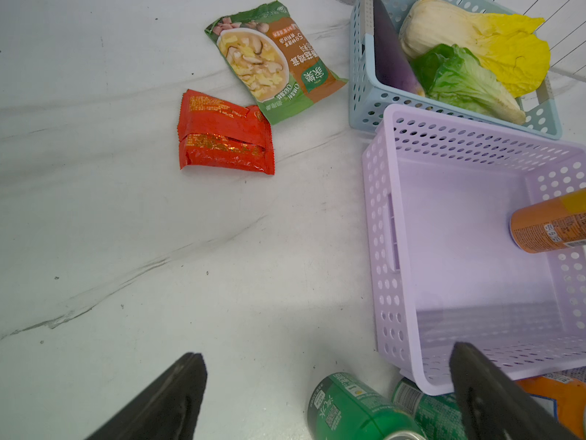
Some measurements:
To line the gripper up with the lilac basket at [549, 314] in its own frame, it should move 34 centimeters right and 18 centimeters down.
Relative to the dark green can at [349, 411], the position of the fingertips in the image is higher.
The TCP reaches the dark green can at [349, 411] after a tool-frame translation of 3 centimeters right, 11 centimeters down and 4 centimeters forward.
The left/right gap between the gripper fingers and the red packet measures 9 centimeters left.
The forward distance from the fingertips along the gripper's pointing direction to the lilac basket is 20 centimeters.
